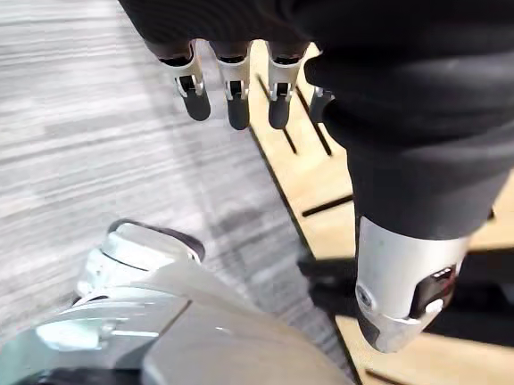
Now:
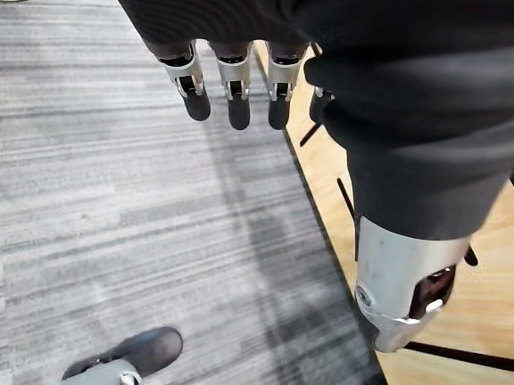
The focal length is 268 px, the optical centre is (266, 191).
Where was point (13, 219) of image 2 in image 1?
out of view
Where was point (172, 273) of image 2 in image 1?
[98, 183]
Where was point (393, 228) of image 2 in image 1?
on the gripper
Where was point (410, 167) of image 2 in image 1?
on the gripper
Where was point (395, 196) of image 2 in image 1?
on the gripper
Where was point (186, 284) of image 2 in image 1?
[115, 193]
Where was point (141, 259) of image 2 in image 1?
[61, 172]
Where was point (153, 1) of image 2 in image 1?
on the gripper
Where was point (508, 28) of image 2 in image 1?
on the gripper
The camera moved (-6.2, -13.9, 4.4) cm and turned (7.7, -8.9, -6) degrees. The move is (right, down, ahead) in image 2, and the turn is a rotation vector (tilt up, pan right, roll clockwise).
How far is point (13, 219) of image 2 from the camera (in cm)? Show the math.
Match in image 1: out of view, so can't triangulate
Depth ≈ 51.1 cm
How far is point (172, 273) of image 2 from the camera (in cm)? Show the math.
Match in image 1: (98, 183)
Lens distortion: small
Corrected for the turn = (98, 183) rotated by (-7.7, 8.9, 6) degrees = (151, 204)
Parallax in y = 204 - 273 = -69 px
Pixels from centre = 204 - 191 = 13 px
Depth = (focal length * move down - pixels from centre * move ahead) / parallax = (268 * (-13.9) - 13 * 4.4) / (-69) = (-3725.2 - 57.2) / (-69) = -3782.4 / (-69) = 54.8 cm
